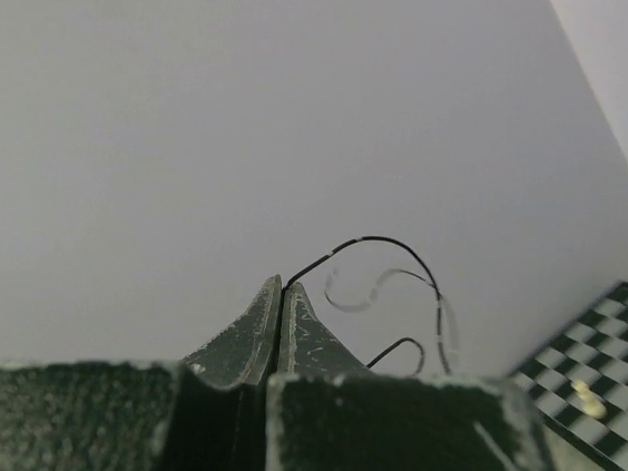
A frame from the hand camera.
Could you estimate how far the spot at (28, 21) is from the camera?
53.8 cm
Compute the depth of the spot at (214, 331) in camera coordinates.
65.0 cm
What's the range from the camera to the spot at (605, 375)?
68.0 cm
